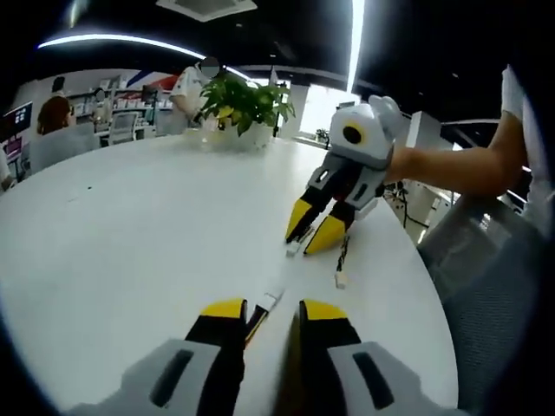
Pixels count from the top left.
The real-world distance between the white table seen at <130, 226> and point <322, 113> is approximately 541 centimeters.
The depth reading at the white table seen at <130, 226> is 17 centimeters.
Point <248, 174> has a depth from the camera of 41 centimeters.
